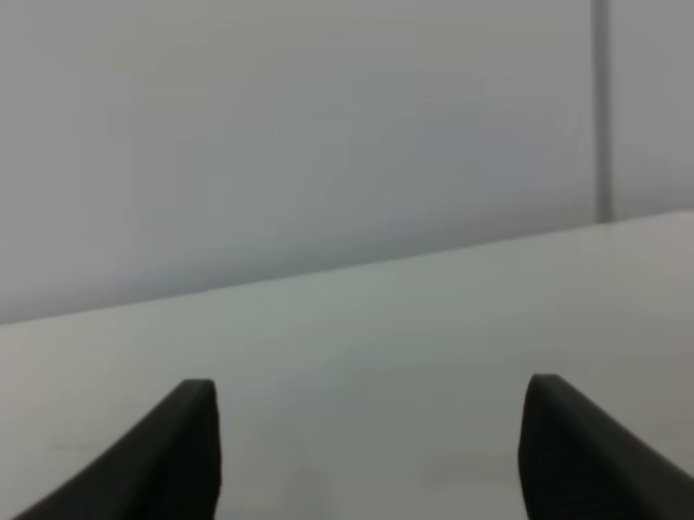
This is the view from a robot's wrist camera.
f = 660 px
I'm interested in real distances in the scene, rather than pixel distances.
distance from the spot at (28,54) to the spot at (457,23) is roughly 31.3 centimeters
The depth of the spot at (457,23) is 48.1 centimeters.
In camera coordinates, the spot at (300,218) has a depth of 55.1 centimeters.
